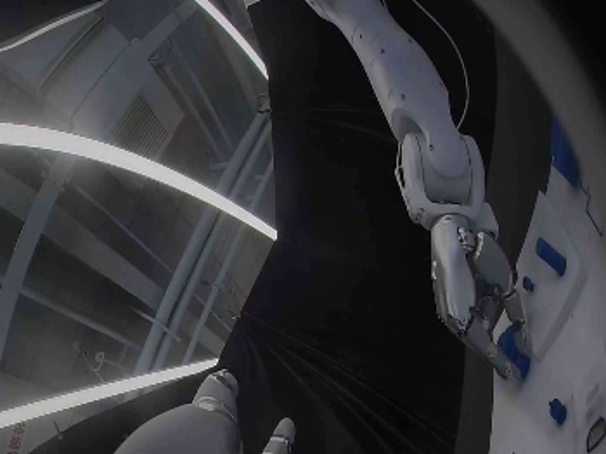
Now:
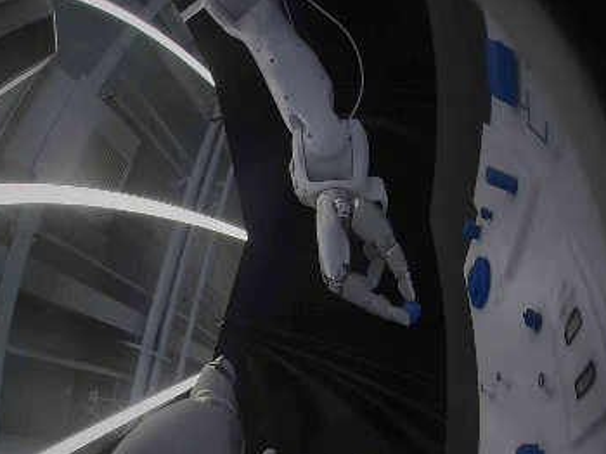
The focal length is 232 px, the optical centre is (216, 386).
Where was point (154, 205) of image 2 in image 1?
[189, 183]
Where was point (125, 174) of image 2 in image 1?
[164, 145]
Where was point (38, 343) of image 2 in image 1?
[53, 293]
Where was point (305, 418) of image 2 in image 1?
[304, 432]
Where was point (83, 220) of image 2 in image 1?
[116, 182]
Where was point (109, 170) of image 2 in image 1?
[149, 138]
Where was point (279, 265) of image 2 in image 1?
[303, 274]
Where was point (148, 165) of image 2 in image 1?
[188, 141]
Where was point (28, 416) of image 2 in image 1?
[32, 362]
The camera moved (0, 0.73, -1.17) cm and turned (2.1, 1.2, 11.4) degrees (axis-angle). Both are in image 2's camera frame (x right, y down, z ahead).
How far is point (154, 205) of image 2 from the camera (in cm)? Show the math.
Match in image 1: (189, 183)
Lens distortion: too large to triangulate
Depth ≈ 145.7 cm
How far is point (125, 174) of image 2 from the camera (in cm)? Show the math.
Match in image 1: (164, 145)
Lens distortion: too large to triangulate
Depth ≈ 192.9 cm
